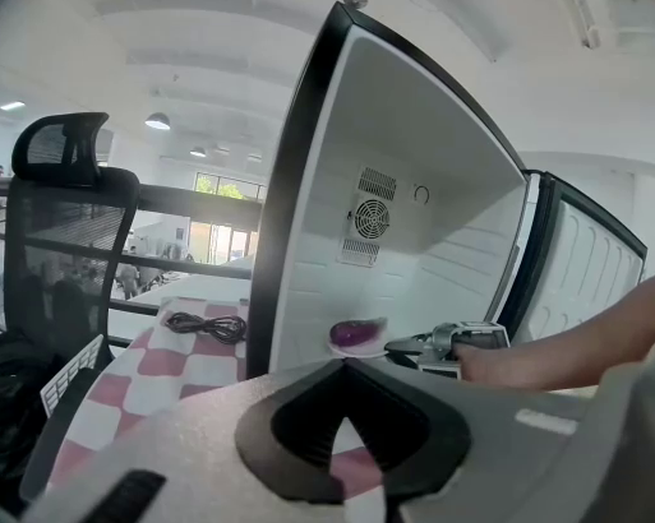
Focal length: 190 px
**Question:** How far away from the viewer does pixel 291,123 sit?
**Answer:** 12.2cm.

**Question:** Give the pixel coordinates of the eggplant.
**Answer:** 359,332

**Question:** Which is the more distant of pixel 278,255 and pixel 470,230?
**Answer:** Pixel 470,230.

